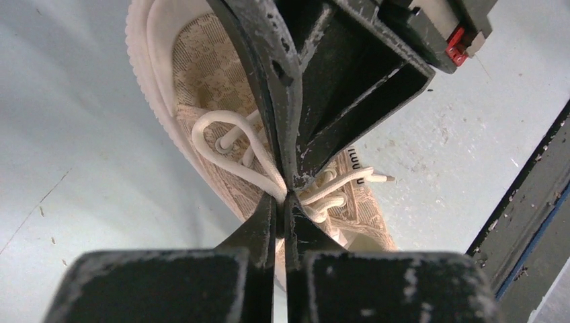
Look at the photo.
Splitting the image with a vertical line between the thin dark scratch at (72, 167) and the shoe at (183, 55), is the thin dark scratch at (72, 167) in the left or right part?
left
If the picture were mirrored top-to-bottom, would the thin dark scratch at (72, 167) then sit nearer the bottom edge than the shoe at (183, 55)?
no
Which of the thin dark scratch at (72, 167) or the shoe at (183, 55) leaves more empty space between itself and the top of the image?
the thin dark scratch
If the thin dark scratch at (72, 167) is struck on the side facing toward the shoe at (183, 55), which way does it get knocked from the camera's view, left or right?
left
